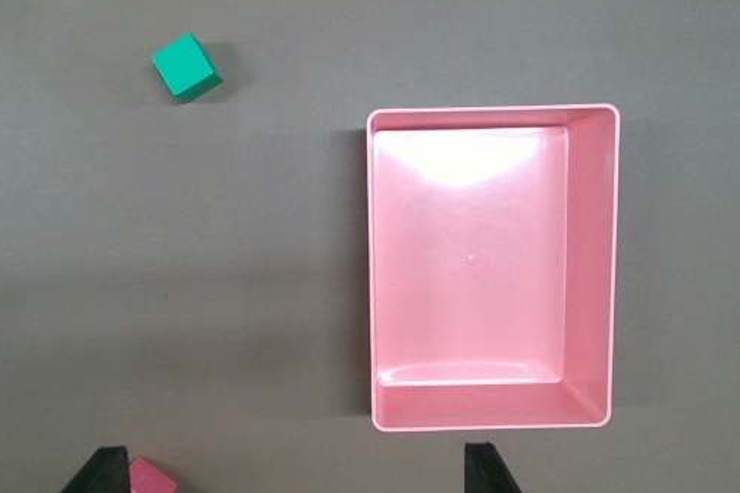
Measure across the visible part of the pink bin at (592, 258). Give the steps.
Physical size ≈ 32.6 cm
Opposite edges: (492, 109), (497, 429)
Size in the image = √((497 − 492)² + (429 − 109)²) = 320 px
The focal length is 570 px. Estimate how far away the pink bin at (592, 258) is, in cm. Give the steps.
Depth = focal length × physical size ÷ size in the image = 570 × 32.6 ÷ 320 = 58.1 cm
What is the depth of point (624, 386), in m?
0.67
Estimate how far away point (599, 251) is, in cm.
57.8
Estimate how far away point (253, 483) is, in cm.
69.3
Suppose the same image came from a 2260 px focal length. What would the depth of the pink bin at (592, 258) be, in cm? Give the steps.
Depth = focal length × physical size ÷ size in the image = 2260 × 32.6 ÷ 320 = 230.2 cm
